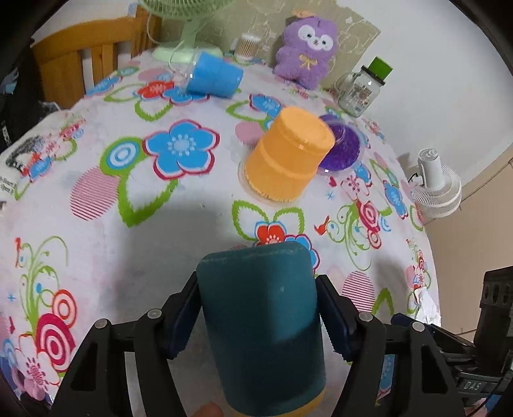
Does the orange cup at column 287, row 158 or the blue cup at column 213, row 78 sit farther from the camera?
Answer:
That's the blue cup.
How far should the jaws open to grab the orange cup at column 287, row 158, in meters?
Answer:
That'd be about 0.059 m.
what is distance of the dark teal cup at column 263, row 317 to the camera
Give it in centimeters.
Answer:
Somewhere near 8.1 cm.
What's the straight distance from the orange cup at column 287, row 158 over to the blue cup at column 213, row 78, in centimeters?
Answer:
Roughly 18.3 cm in a straight line.
